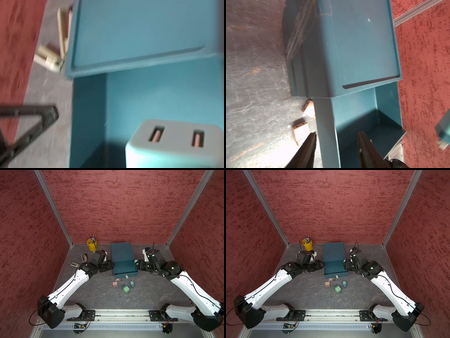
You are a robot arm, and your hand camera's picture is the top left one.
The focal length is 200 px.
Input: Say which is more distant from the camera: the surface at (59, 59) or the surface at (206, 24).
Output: Out of the surface at (59, 59) and the surface at (206, 24), the one further from the camera is the surface at (59, 59).
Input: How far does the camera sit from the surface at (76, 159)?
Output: From the lens, the surface at (76, 159) is about 10.3 inches away.
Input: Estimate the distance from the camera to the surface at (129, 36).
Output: In this image, the depth of the surface at (129, 36) is roughly 8.6 inches.
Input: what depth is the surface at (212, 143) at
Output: The distance between the lens and the surface at (212, 143) is 3.0 inches.
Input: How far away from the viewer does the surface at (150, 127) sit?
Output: The surface at (150, 127) appears at a camera distance of 3.6 inches.
